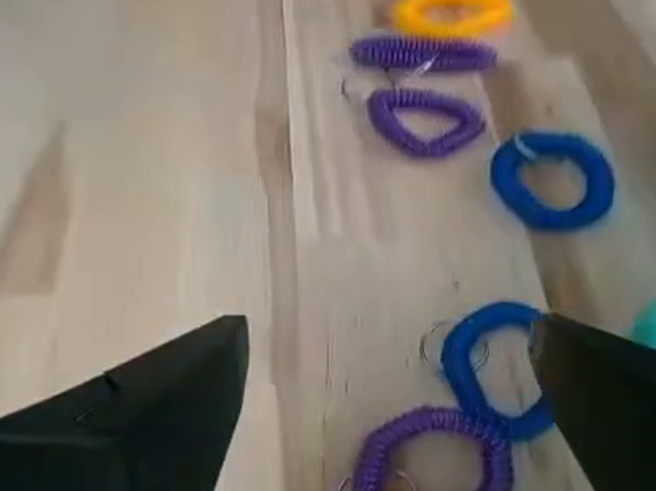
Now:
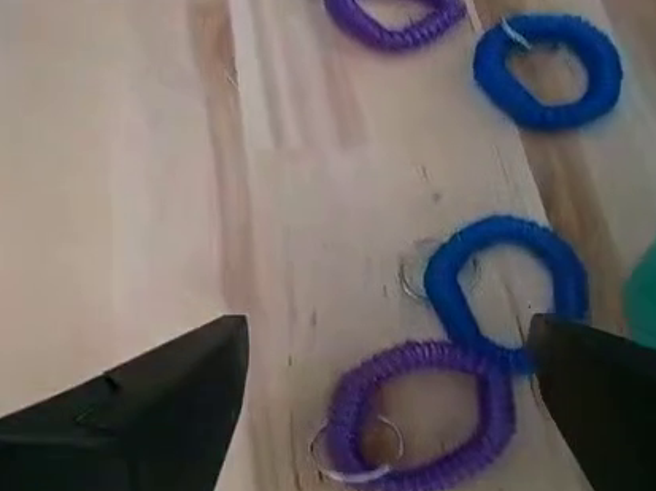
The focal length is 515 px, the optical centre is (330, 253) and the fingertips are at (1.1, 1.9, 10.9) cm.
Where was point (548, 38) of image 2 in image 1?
[554, 152]
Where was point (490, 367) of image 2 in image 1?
[493, 433]
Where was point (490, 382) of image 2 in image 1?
[493, 445]
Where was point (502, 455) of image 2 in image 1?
out of view
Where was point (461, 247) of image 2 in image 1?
[473, 328]
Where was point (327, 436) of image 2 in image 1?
[352, 486]
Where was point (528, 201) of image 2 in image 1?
[532, 291]
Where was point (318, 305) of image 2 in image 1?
[350, 374]
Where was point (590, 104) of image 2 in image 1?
[587, 209]
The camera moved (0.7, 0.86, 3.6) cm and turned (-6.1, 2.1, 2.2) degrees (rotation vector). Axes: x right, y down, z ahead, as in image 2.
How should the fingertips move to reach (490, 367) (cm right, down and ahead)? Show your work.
In image 1: (493, 433)
Lens distortion: small, but the parallax is too slight for a reliable depth
Estimated depth ≈ 14.8 cm
Right of the camera = (x - centre x) × depth / focal length = (490 - 330) × 14.8 / 515 = 4.6 cm
Down from the camera = (y - centre y) × depth / focal length = (367 - 253) × 14.8 / 515 = 3.3 cm
Offset = (right, down, depth) - fingertips = (4.6, 3.3, 14.8) - (1.1, 1.9, 10.9) = (3.5, 1.4, 3.9) cm
Between the fingers? no
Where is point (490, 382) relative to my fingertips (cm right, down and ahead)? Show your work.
In image 1: (493, 445)
Lens distortion: small, but the parallax is too slight for a reliable depth
Estimated depth ≈ 14.7 cm
Right of the camera = (x - centre x) × depth / focal length = (490 - 330) × 14.7 / 515 = 4.6 cm
Down from the camera = (y - centre y) × depth / focal length = (382 - 253) × 14.7 / 515 = 3.7 cm
Offset = (right, down, depth) - fingertips = (4.6, 3.7, 14.7) - (1.1, 1.9, 10.9) = (3.5, 1.8, 3.8) cm
Between the fingers? no
